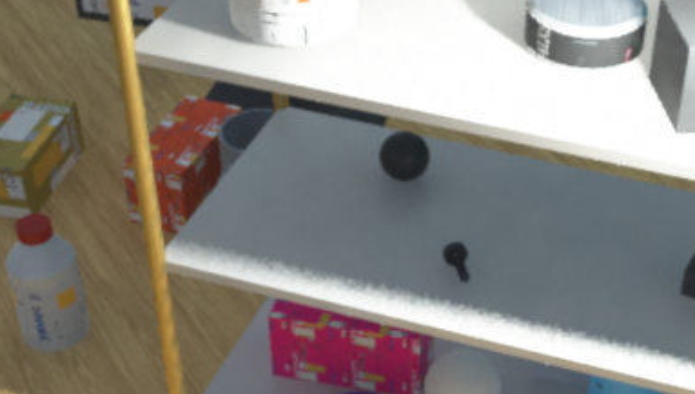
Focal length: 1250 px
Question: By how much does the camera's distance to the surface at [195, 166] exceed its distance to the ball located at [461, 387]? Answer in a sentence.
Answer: Along the depth axis, the surface at [195, 166] lies beyond the ball located at [461, 387] by 256mm.

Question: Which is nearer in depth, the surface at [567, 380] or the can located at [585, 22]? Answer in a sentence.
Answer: Of the surface at [567, 380] and the can located at [585, 22], the lower depth value goes to the can located at [585, 22].

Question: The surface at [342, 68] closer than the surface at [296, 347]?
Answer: Yes.

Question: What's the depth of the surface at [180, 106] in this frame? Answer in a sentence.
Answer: The distance from the camera to the surface at [180, 106] is 1384mm.

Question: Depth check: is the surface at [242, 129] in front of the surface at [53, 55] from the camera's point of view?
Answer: Yes.

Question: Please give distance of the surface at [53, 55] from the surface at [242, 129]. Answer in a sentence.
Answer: A string stretched from the surface at [53, 55] to the surface at [242, 129] would measure 407mm.

